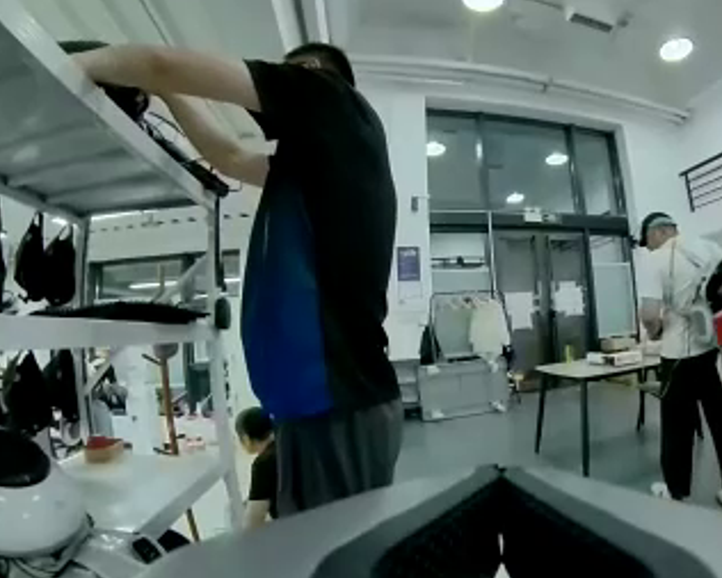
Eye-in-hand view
Prompt: Depth ordering question: the surface at column 444, row 314 in front of the surface at column 181, row 181 relative to the camera?
Response: no

Prompt: The surface at column 679, row 215 and the surface at column 174, row 316: which of them is farther from the lens?
Response: the surface at column 679, row 215

Prompt: Check whether the surface at column 709, row 339 lies at a greater depth than the surface at column 430, row 49.
Response: no

Prompt: Please tell me the depth of the surface at column 510, row 254 as seen from the camera. Answer in feet.
Response: 15.4 ft

